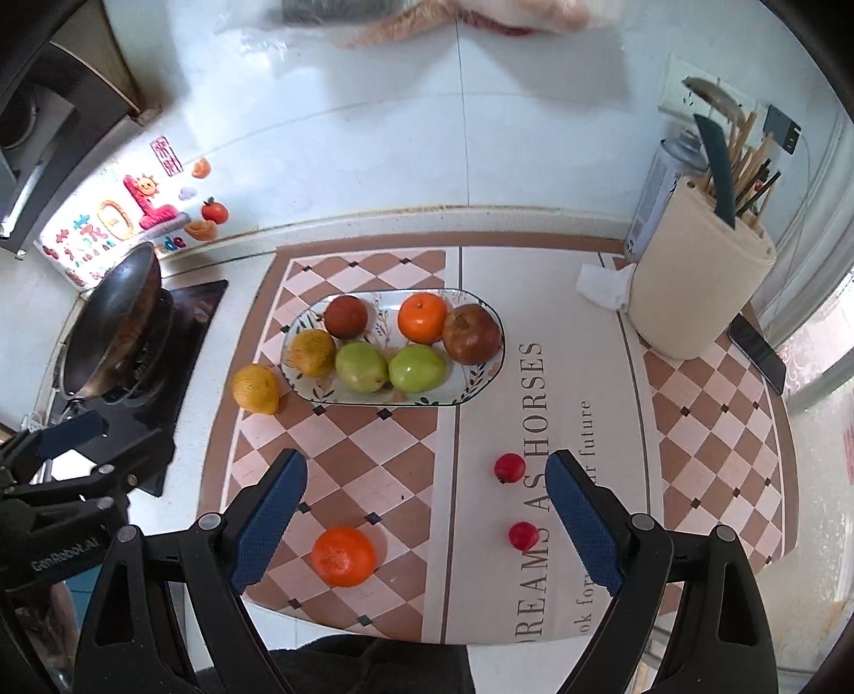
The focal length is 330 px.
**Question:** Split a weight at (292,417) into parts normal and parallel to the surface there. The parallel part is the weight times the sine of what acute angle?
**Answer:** 0 deg

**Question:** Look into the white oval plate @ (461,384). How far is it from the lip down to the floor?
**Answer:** 2.0 centimetres

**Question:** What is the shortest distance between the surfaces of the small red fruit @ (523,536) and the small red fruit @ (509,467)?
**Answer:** 4.2 centimetres

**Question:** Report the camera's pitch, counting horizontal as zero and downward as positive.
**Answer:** 59 deg

